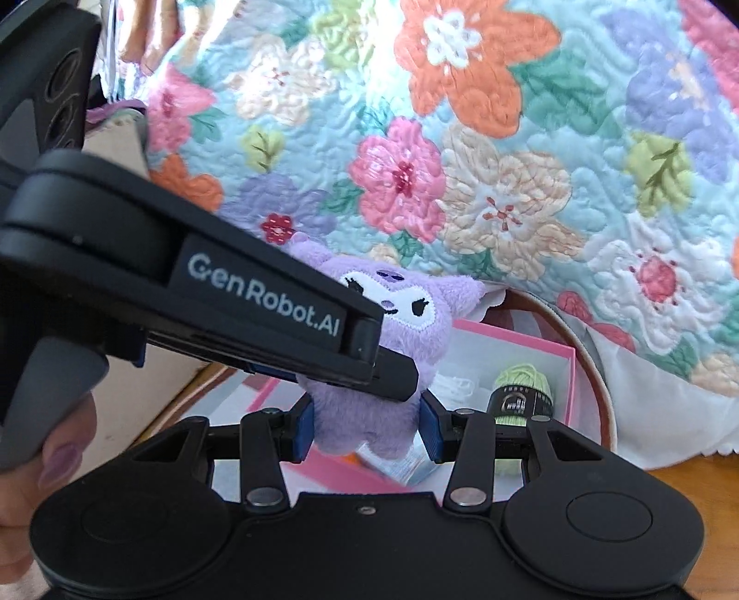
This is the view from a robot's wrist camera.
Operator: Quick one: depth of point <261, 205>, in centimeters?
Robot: 42.8 cm
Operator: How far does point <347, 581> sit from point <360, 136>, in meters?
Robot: 0.444 m
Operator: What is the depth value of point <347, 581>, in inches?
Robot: 1.5 in
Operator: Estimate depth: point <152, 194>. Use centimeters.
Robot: 4.4 cm
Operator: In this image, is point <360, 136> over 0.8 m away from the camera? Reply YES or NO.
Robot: NO
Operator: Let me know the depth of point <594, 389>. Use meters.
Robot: 0.318 m
